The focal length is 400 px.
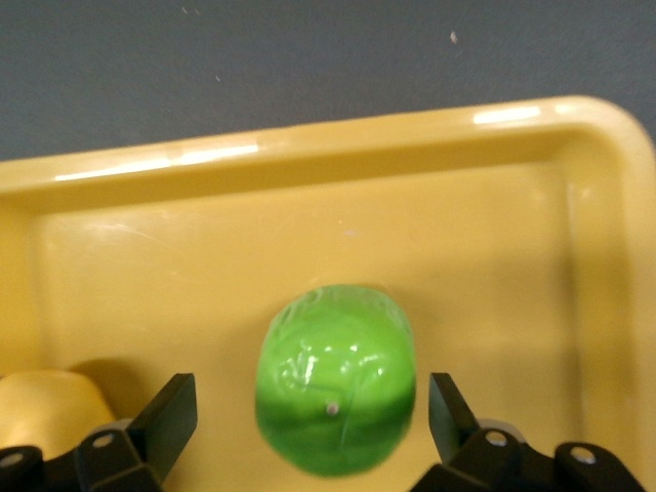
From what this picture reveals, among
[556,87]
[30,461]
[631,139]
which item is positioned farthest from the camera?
[556,87]

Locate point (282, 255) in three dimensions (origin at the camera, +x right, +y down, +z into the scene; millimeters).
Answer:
(-25, 4, 204)

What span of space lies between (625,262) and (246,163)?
0.179 meters

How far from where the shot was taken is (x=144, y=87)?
0.204 m

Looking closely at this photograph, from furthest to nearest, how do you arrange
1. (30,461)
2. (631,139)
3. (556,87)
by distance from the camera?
(556,87) > (631,139) > (30,461)

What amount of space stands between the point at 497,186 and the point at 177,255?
0.167 meters

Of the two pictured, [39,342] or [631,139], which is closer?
[631,139]

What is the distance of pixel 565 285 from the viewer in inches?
7.82

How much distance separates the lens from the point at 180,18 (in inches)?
7.90

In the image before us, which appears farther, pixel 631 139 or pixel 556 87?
pixel 556 87

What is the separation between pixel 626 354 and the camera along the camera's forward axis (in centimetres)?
18.2

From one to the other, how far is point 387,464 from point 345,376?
108 millimetres

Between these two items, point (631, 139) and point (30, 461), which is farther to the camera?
point (631, 139)

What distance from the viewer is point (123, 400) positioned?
0.211 metres

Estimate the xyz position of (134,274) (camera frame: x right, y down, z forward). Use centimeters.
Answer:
(-10.3, 1.4, 20.7)

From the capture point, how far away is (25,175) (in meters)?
0.181

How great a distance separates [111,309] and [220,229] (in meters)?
0.073

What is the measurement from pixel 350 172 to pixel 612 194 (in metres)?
0.121

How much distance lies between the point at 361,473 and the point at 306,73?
180mm

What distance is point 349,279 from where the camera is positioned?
204mm

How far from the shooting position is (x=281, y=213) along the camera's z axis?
0.668 ft

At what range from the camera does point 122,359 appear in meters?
0.210

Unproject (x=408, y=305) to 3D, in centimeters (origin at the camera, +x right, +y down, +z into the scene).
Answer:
(4.0, 3.0, 20.4)
